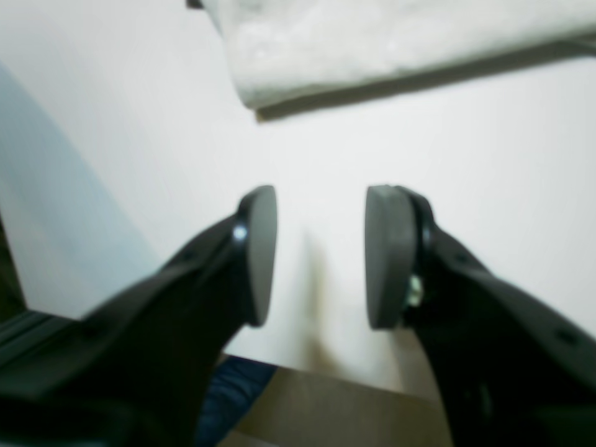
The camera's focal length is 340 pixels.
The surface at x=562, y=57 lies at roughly 11.5 centimeters from the camera.
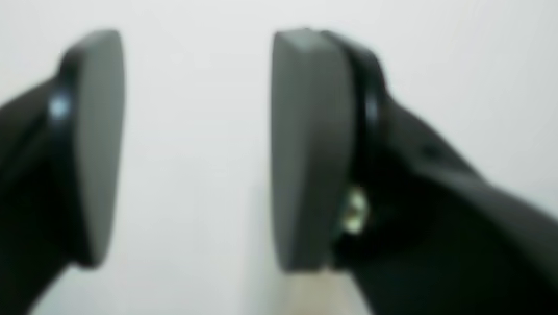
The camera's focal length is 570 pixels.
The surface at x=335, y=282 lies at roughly 21.9 centimeters from the camera.
